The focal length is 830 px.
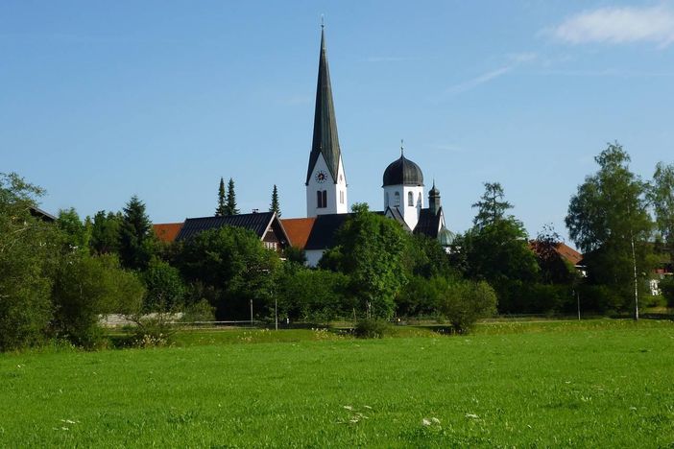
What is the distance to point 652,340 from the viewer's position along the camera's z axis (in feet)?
115

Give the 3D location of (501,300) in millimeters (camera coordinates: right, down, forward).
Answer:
(14515, 6729, 73562)

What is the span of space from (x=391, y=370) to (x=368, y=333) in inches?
987

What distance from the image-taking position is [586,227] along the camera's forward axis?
7469cm

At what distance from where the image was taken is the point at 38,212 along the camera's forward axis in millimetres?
59531

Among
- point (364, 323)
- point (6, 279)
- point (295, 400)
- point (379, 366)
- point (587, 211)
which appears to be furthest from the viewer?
point (587, 211)

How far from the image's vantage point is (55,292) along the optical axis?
133ft

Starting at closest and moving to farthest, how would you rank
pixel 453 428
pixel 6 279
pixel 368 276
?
1. pixel 453 428
2. pixel 6 279
3. pixel 368 276

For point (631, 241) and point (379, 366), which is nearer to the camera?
point (379, 366)

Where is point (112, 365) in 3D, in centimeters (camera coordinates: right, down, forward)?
(-683, 429, 2544)

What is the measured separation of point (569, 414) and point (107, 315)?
32.3 meters

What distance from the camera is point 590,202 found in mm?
70625

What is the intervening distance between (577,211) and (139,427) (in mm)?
67793

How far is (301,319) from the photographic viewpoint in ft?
202

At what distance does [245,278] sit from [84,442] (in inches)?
2222

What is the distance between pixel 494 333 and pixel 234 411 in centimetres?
3914

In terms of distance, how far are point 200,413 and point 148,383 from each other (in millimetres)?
6063

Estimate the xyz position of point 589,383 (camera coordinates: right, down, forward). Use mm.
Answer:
(5295, 3338, 17531)

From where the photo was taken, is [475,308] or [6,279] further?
[475,308]

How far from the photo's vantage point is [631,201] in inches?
2628

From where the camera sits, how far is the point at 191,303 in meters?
58.3

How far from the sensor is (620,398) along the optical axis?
1441cm
